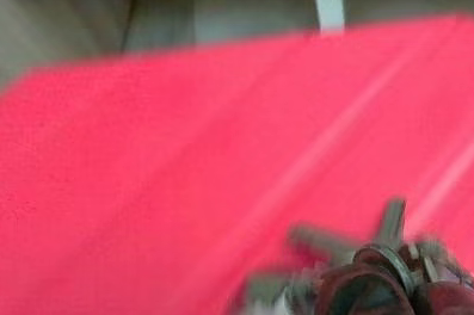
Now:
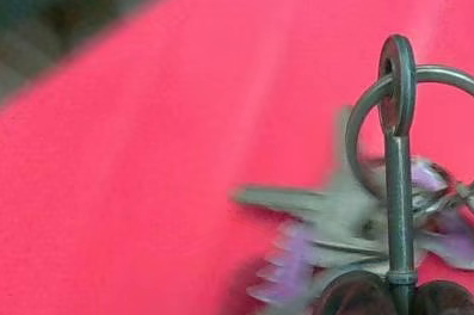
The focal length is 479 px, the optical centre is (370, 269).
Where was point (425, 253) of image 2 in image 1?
hidden
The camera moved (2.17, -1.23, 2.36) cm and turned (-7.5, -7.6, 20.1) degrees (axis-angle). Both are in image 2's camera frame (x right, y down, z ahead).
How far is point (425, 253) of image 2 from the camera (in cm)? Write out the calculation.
Match in image 1: hidden, so can't triangulate
Depth by eye ≈ 14.0 cm
